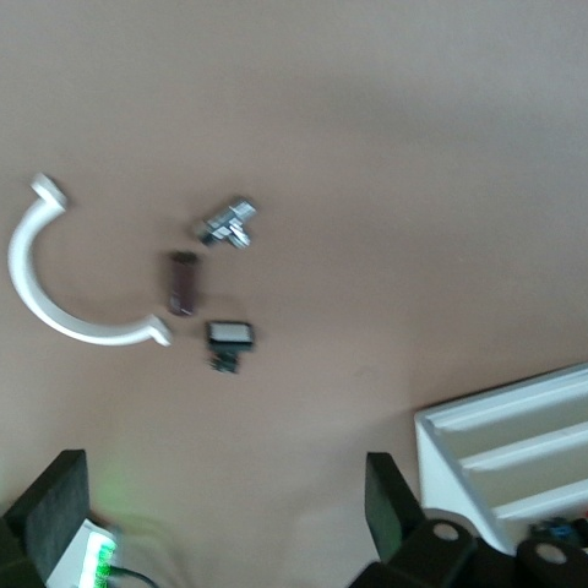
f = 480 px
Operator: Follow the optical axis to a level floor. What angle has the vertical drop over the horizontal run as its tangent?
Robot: 58 degrees
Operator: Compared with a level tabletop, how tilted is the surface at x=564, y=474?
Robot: 90 degrees
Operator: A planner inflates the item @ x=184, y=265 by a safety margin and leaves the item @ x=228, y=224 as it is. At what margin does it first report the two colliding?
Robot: 1.8 cm
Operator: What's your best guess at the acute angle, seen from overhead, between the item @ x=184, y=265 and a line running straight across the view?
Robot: 83 degrees
